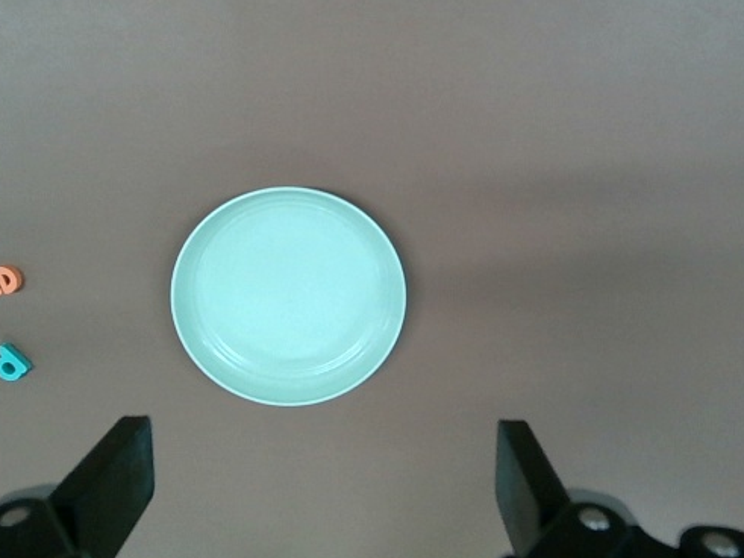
Operator question: is the green plate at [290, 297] to the gripper's left in this view?

Yep.

Along the approach axis only, how far from the fingertips to the green plate?

13.9 in.

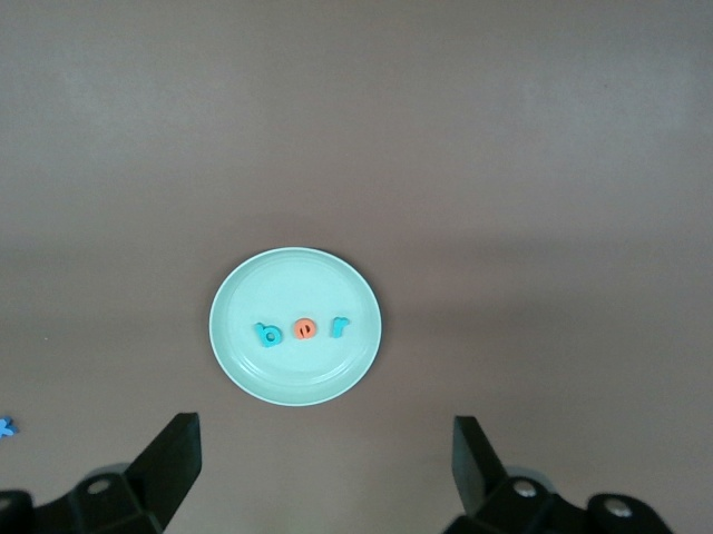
Operator question: is the green plate at [294, 373] to the gripper's left in this view?

Yep.

Along the approach axis only, how far from the fingertips to the green plate at [294, 373]?

14.3 in.

